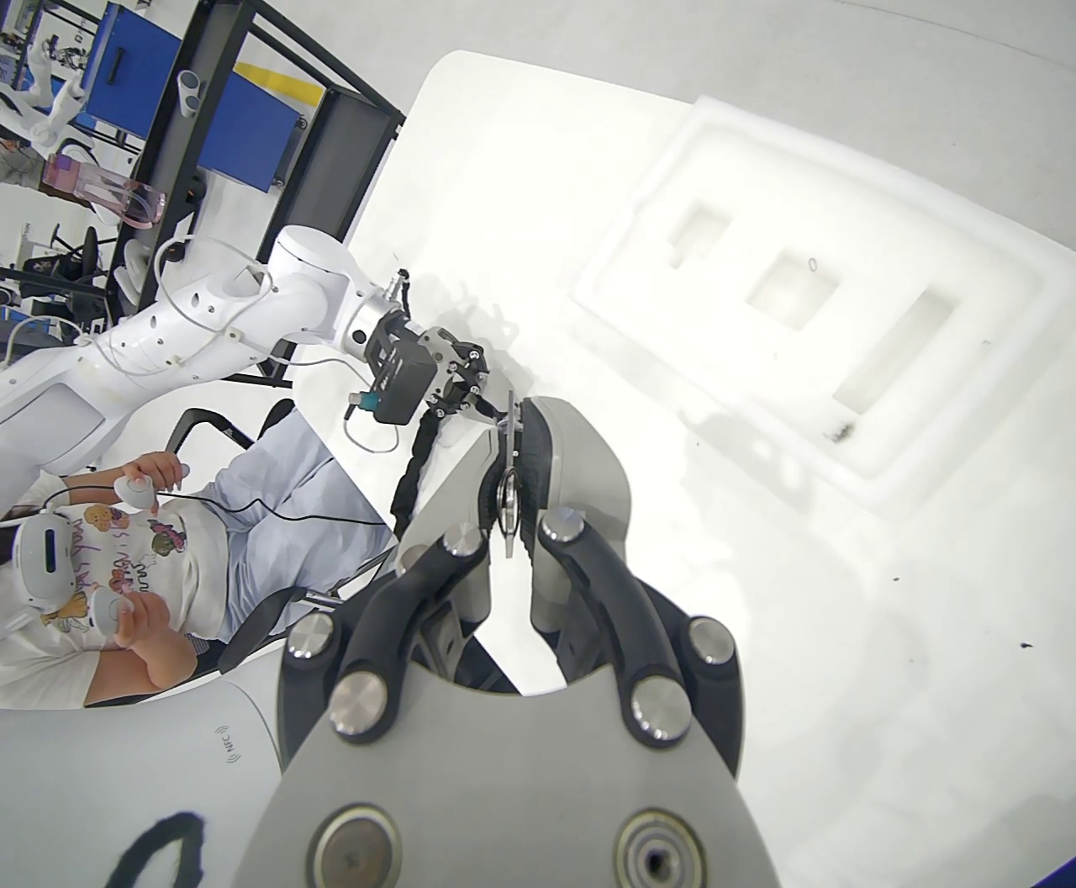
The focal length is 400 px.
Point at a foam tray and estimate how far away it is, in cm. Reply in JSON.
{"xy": [756, 161], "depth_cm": 31.7}
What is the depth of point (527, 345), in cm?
46.4
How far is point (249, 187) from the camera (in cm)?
221.3
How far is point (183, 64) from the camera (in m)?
0.81
